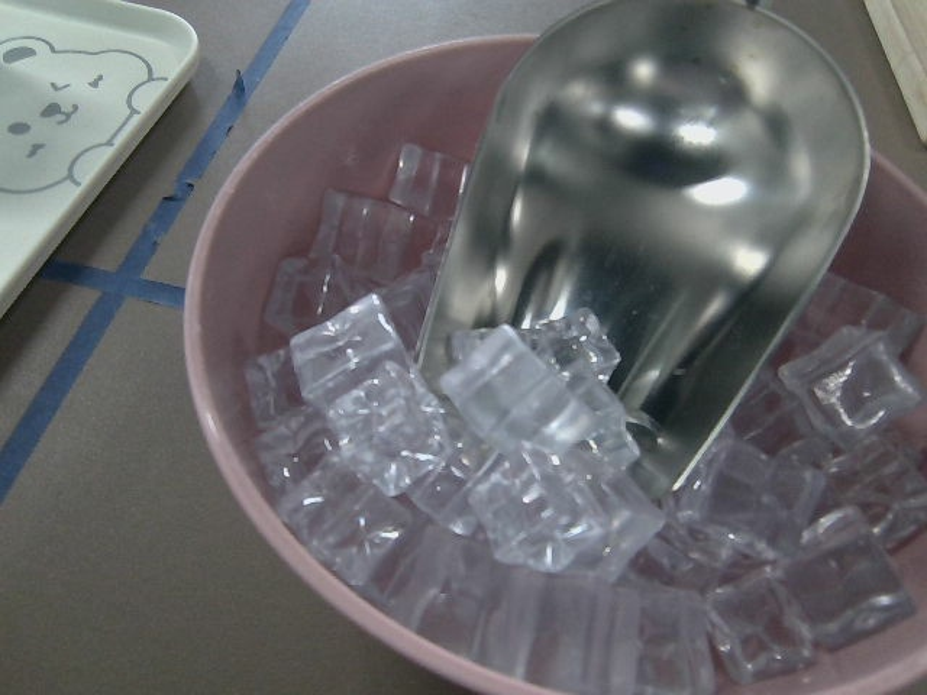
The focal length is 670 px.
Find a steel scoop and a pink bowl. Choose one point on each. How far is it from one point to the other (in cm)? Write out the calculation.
Steel scoop: pixel (668, 181), depth ≈ 19.9 cm
Pink bowl: pixel (429, 97), depth ≈ 23.4 cm
Offset in the image plane ≈ 8.2 cm
Depth offset = 23.4 − 19.9 = 3.5 cm
Total distance = √(offset in the image plane² + depth offset²) = √(8.2² + 3.5²) = 8.9 cm
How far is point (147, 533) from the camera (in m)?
0.213
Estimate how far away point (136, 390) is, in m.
0.239
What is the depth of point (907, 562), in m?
0.175
